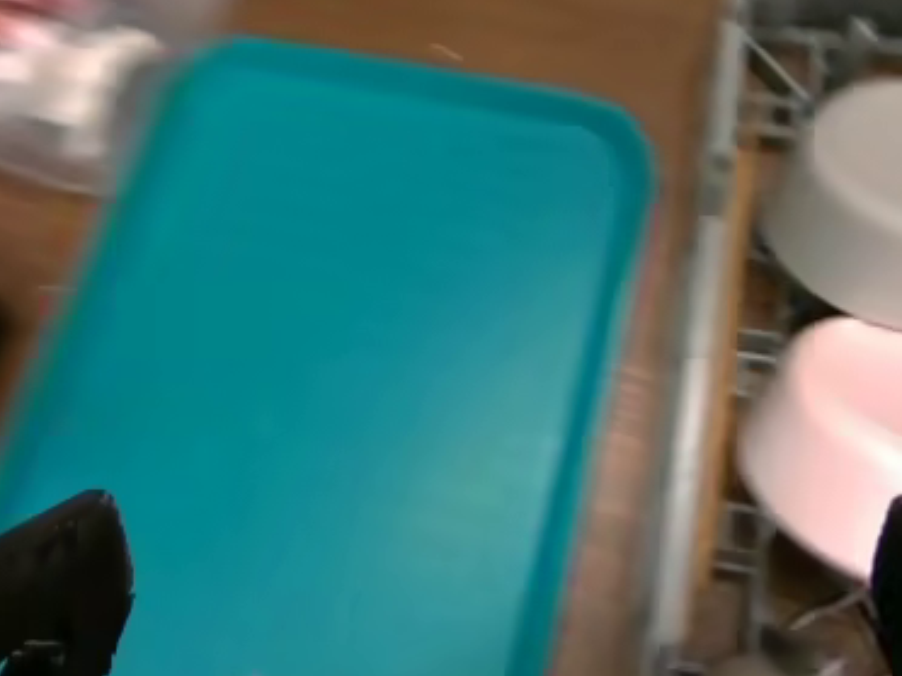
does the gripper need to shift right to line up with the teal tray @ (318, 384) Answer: no
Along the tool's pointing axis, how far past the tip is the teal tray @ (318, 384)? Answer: The axial distance from the jaws to the teal tray @ (318, 384) is 11.0 inches.
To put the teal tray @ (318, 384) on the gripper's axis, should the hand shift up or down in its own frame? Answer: In the gripper's own frame, the vertical direction toward the teal tray @ (318, 384) is down.
